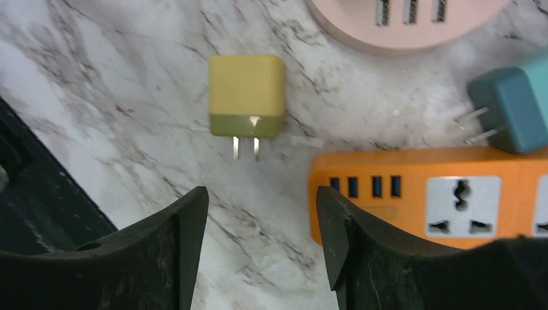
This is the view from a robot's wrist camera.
the round pink power strip sideways correction	right: 2.3 in
TCP lateral offset to the yellow plug	left: 0.3 in
the round pink power strip forward distance from tips along the approach axis	1.8 in
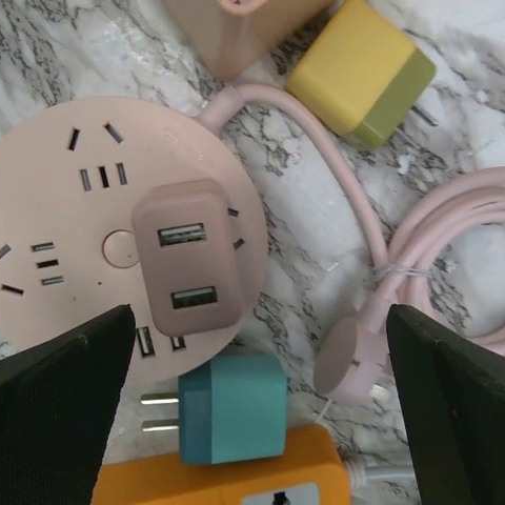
the yellow plug at (363, 73) sideways correction	right: 1.5 in
TCP lateral offset to the round pink power strip	left: 2.5 in
the round pink power strip forward distance from tips along the approach axis	1.8 in
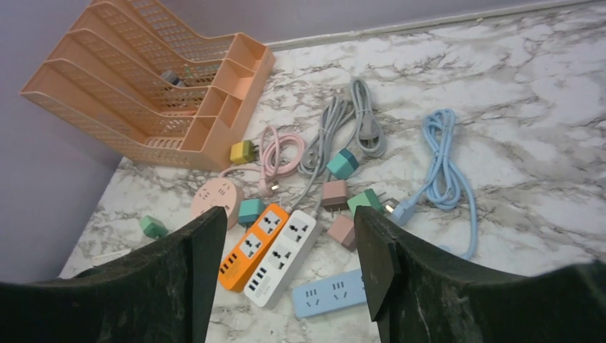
the blue power strip sideways correction	right: 1.9 in
the blue power strip forward distance from tips along the approach axis	2.6 in
